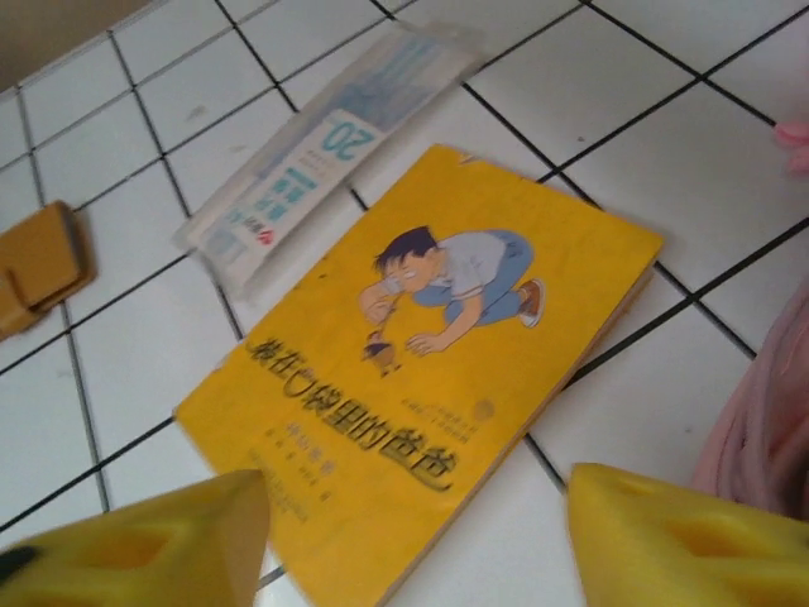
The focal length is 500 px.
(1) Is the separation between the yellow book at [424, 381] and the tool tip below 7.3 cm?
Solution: No.
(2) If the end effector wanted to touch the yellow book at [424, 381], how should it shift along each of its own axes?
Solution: 0.7 cm right, 5.9 cm down and 12.2 cm forward.
